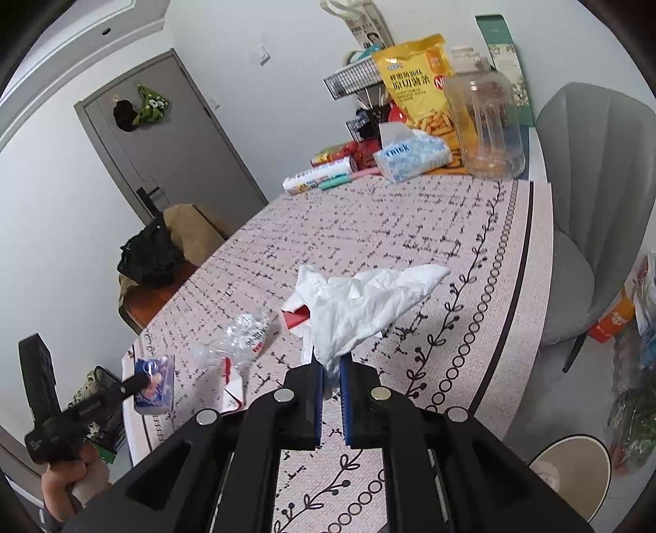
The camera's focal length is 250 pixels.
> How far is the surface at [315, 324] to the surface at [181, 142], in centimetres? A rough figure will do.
196 cm
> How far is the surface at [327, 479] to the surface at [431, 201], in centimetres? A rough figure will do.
38 cm
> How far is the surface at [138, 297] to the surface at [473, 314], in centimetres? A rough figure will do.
101 cm
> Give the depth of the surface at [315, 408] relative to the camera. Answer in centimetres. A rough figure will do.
7 cm
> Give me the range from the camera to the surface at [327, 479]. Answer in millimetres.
151 mm
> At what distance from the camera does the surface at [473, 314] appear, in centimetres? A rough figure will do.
20 cm
